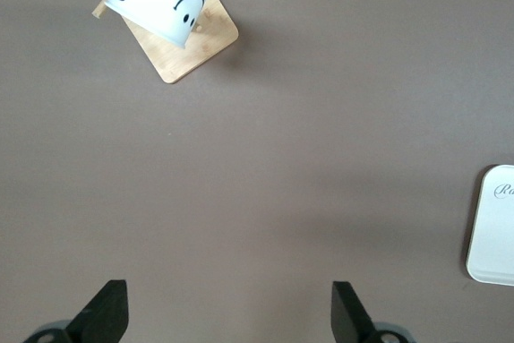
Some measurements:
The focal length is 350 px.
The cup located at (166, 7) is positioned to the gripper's left.
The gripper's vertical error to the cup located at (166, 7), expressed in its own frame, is 20.0 cm up.
